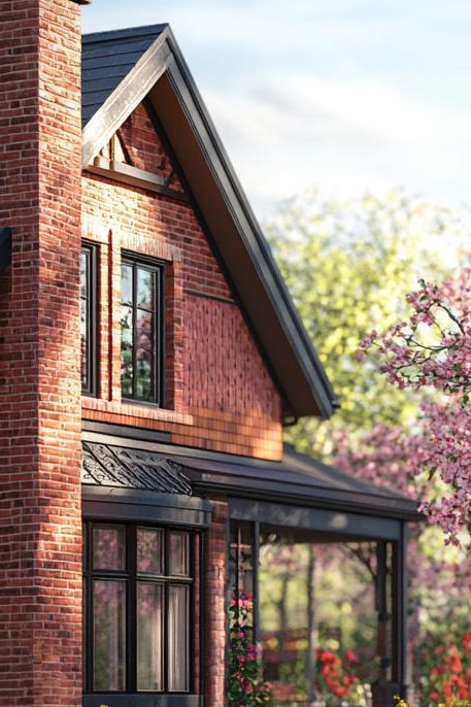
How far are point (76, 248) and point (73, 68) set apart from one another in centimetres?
181

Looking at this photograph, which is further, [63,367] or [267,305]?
[267,305]

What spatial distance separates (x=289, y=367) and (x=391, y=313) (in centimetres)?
2025

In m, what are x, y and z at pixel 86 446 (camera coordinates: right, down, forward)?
(-1.55, 0.97, 20.86)

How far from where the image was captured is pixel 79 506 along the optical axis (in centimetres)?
1975

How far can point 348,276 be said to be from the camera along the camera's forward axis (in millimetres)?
46057

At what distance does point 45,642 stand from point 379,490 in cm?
860

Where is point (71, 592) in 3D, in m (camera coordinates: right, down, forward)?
(-1.59, 2.32, 19.50)

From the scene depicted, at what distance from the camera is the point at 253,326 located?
2487 cm

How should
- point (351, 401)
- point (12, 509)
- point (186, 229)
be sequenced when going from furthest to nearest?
point (351, 401) → point (186, 229) → point (12, 509)

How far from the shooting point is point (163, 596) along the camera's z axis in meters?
22.0

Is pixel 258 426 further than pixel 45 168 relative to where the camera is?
Yes

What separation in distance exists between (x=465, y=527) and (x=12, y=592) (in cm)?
491

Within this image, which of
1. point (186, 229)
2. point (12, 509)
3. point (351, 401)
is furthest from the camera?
point (351, 401)

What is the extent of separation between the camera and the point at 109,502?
20491 millimetres

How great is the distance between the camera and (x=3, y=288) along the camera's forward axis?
19664mm

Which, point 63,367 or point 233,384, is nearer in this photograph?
point 63,367

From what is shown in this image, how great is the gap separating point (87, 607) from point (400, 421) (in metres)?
23.3

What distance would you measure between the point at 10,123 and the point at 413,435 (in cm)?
2030

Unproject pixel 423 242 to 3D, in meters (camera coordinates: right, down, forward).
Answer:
(4.36, -2.57, 47.08)

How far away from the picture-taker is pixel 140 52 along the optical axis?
22.0 metres

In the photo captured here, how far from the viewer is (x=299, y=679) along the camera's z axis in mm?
37417

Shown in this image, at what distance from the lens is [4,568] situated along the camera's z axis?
63.1 ft
